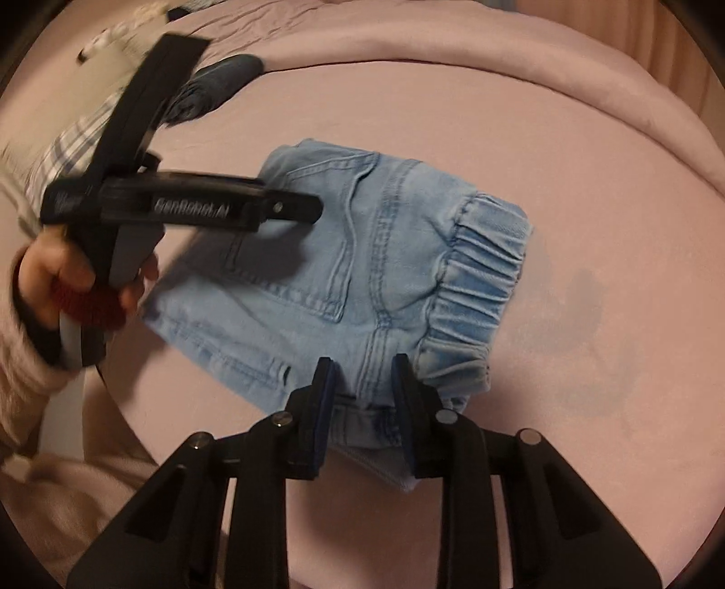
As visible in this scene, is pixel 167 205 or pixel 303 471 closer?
pixel 303 471

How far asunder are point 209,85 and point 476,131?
0.529m

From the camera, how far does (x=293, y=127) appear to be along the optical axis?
0.305m

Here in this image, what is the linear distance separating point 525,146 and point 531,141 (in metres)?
0.015

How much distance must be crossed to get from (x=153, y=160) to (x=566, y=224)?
29.8cm

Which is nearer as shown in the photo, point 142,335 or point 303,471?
point 303,471

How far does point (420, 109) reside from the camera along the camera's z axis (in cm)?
27.9

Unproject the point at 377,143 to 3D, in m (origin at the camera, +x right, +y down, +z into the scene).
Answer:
(0.017, -0.156, 0.255)

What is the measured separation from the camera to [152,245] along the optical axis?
159 millimetres

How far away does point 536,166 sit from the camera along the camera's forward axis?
0.204m

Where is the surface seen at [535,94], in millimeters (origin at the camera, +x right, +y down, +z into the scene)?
(261, -301, 272)

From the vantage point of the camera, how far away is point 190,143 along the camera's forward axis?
0.366 metres

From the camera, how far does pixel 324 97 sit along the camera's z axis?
338mm

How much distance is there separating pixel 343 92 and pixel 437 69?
6.85 inches

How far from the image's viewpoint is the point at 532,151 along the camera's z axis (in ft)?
0.708

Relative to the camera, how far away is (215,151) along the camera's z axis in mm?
324

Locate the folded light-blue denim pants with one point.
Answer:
(363, 272)

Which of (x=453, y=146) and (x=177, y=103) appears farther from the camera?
(x=177, y=103)
